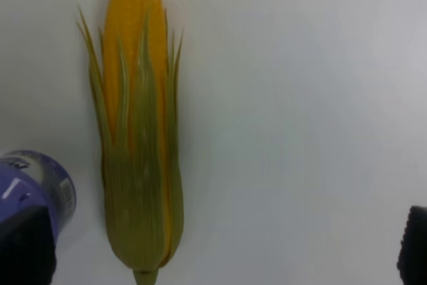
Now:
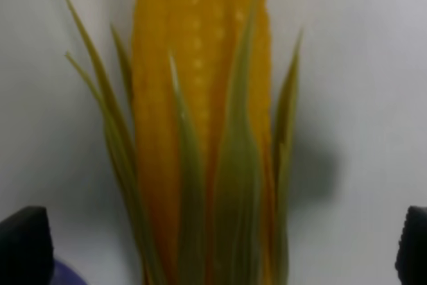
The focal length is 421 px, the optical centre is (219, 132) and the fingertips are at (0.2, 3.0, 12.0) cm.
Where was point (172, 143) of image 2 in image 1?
[116, 66]
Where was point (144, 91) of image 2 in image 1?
[107, 44]
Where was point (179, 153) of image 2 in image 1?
[118, 70]
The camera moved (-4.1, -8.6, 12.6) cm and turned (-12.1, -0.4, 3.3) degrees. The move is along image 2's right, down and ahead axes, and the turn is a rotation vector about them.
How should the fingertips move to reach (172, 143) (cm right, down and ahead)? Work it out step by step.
In image 1: (116, 66)
Lens distortion: small
With the camera's turn undone = (116, 66) rotated by (12.1, 0.4, -3.3) degrees = (107, -23)
Parallax in y = -23 - 143 = -166 px
Pixels from centre = -23 - 132 = -155 px
Depth = (focal length × move down - pixels from centre × move ahead) / parallax = (421 × (-8.6) - (-155) × 12.6) / (-166) = (-3620.6 - (-1953)) / (-166) = -1667.6 / (-166) = 10.0 cm
Right of the camera = (x - centre x) × depth / focal length = (172 - 219) × 10.0 / 421 = -1.1 cm
Down from the camera = (y - centre y) × depth / focal length = (143 - 132) × 10.0 / 421 = 0.3 cm
Offset = (right, down, depth) - fingertips = (-1.1, 0.3, 10.0) - (0.2, 3.0, 12.0) = (-1.3, -2.7, -2.0) cm
Between the fingers? no
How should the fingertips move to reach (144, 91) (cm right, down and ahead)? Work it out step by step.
In image 1: (107, 44)
Lens distortion: small
With the camera's turn undone = (107, 44) rotated by (12.1, 0.4, -3.3) degrees = (95, -47)
Parallax in y = -47 - 91 = -138 px
Pixels from centre = -47 - 132 = -179 px
Depth = (focal length × move down - pixels from centre × move ahead) / parallax = (421 × (-8.6) - (-179) × 12.6) / (-138) = (-3620.6 - (-2255.4)) / (-138) = -1365.2 / (-138) = 9.9 cm
Right of the camera = (x - centre x) × depth / focal length = (144 - 219) × 9.9 / 421 = -1.8 cm
Down from the camera = (y - centre y) × depth / focal length = (91 - 132) × 9.9 / 421 = -1.0 cm
Offset = (right, down, depth) - fingertips = (-1.8, -1.0, 9.9) - (0.2, 3.0, 12.0) = (-2.0, -4.0, -2.1) cm
Between the fingers? no
